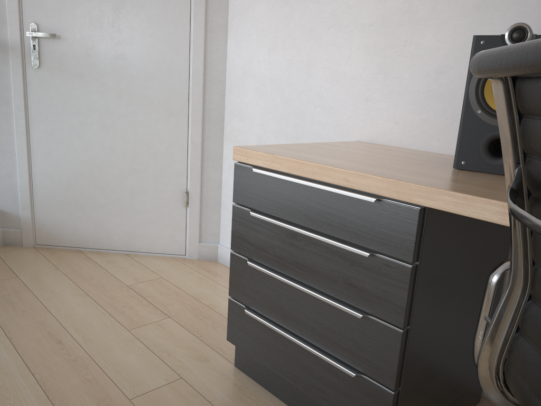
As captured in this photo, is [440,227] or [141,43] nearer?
[440,227]

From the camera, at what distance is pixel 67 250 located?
100 inches

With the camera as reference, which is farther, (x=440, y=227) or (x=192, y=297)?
(x=192, y=297)

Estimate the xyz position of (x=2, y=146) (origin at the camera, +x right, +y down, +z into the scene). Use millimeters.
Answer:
(-1403, -297, 2451)

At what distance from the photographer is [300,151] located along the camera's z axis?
1.35 meters

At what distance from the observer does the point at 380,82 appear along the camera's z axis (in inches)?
66.1

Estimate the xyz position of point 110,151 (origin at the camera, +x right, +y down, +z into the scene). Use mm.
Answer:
(-832, -267, 2432)

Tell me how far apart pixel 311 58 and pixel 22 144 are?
1.57 meters

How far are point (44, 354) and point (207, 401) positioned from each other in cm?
61

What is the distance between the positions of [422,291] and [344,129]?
924 millimetres

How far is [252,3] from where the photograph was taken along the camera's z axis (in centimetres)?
212

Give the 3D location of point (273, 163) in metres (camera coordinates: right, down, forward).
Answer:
(0.01, -0.11, 1.27)

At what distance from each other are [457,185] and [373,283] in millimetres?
283

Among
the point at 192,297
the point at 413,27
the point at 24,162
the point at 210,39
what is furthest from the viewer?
the point at 24,162

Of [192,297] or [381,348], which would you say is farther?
[192,297]

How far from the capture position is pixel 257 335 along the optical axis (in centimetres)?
141

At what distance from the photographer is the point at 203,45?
228 centimetres

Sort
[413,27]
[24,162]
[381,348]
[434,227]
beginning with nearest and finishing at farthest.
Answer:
1. [434,227]
2. [381,348]
3. [413,27]
4. [24,162]

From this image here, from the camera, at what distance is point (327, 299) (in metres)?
1.16

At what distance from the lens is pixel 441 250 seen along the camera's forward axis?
3.47ft

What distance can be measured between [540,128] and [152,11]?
2066 millimetres

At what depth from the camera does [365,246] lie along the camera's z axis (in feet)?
3.52

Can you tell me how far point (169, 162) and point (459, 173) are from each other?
1.63 m
